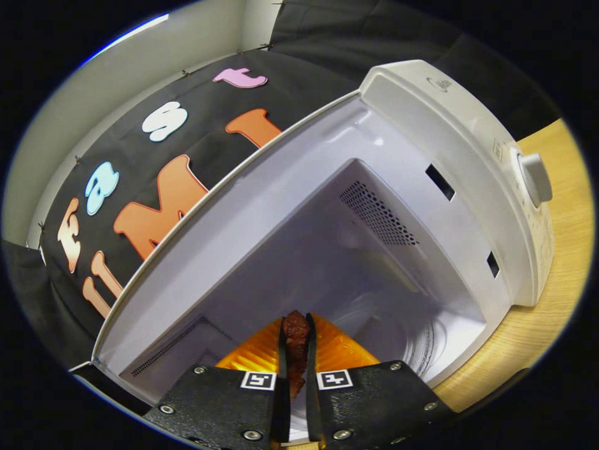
In camera coordinates, the point at [400, 156] has a depth of 8.2 centimetres.
In camera coordinates, the point at [351, 165] has a depth of 8.5 centimetres.
In camera coordinates, the point at [235, 93] has a depth of 58.0 centimetres.
In camera coordinates, the point at [369, 119] has a depth of 8.2 centimetres.
